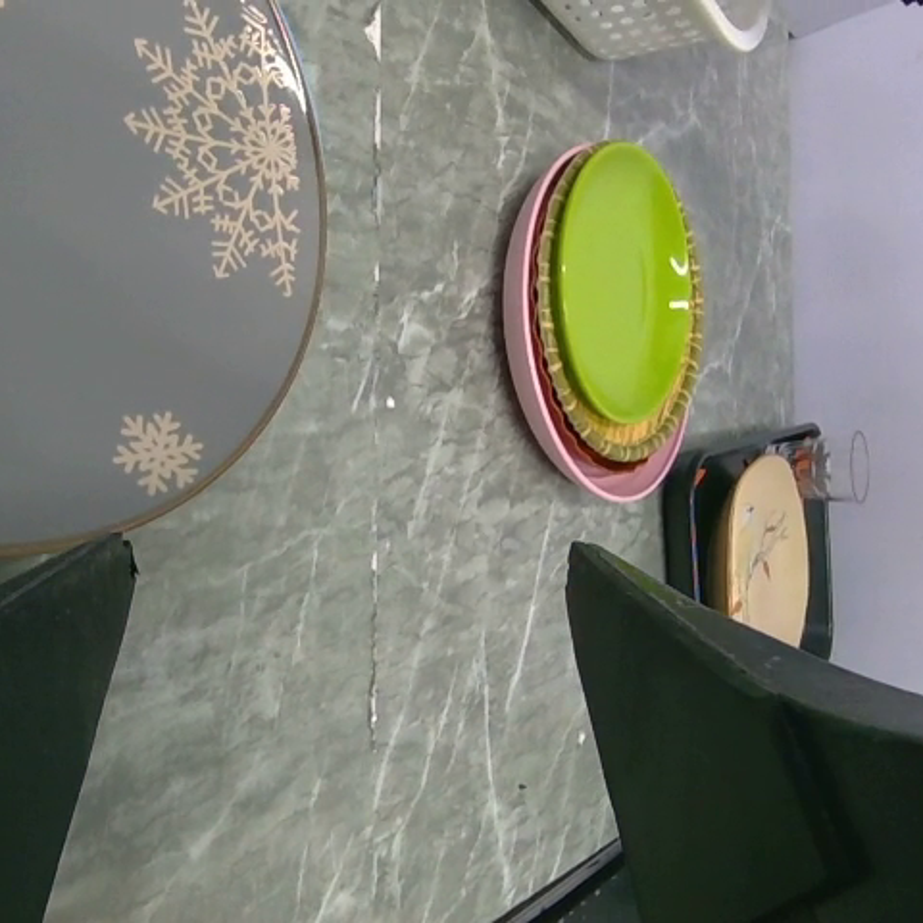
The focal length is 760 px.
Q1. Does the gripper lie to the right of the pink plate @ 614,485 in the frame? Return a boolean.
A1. False

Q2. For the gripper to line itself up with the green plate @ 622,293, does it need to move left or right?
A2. Right.

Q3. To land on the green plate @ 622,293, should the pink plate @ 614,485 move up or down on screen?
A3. Up.

